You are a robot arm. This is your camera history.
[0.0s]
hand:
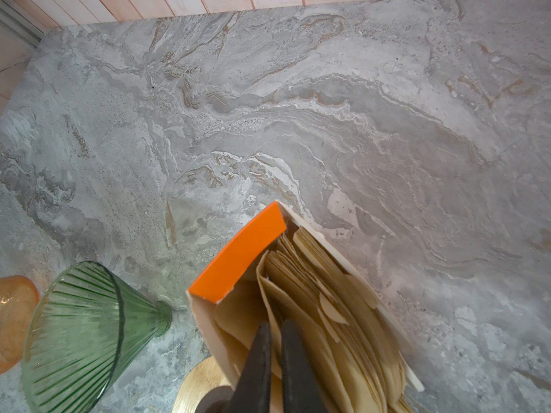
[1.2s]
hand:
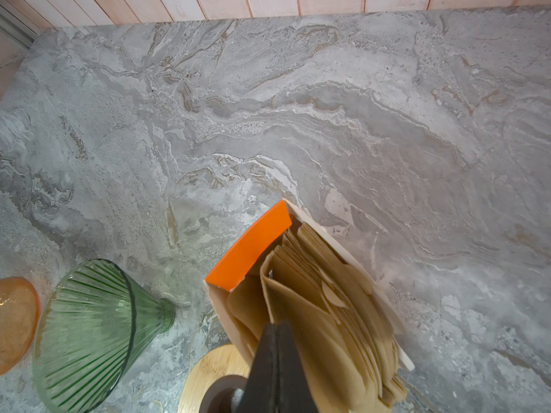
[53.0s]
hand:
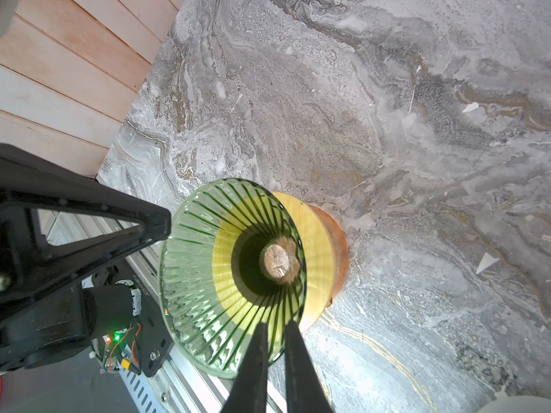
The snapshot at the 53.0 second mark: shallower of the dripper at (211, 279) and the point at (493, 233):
The dripper at (211, 279)
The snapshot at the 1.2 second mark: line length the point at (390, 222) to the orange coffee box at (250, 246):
0.142 m
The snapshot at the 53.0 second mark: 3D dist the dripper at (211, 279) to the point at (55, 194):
0.098 m
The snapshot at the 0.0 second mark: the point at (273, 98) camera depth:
0.256 m
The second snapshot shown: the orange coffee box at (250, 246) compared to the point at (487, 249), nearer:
The orange coffee box at (250, 246)
